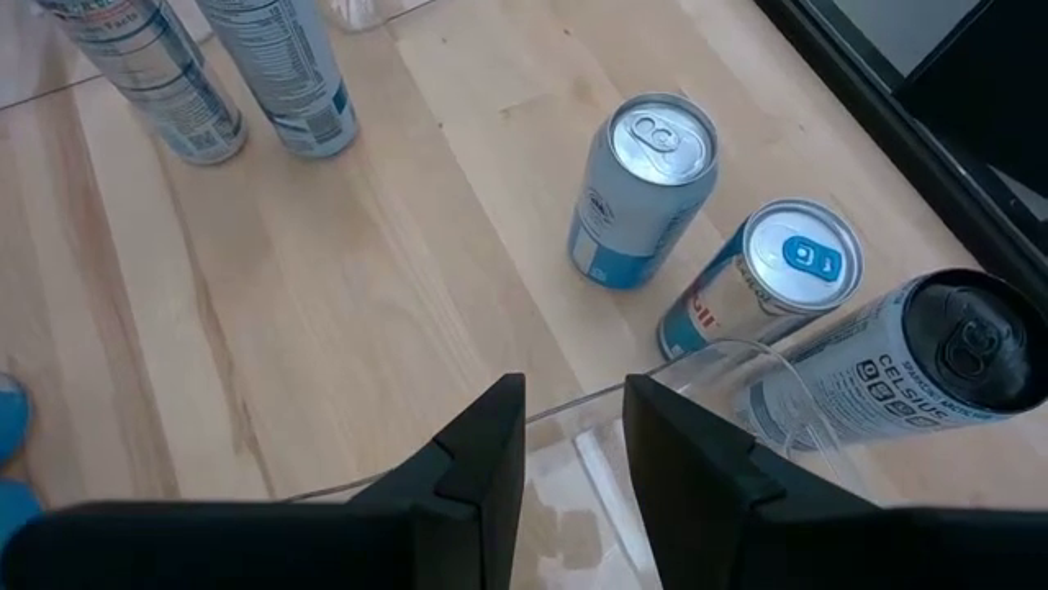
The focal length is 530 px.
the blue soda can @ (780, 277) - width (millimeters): 50
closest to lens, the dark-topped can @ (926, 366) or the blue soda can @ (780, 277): dark-topped can
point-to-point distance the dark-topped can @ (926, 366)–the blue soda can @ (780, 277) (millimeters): 59
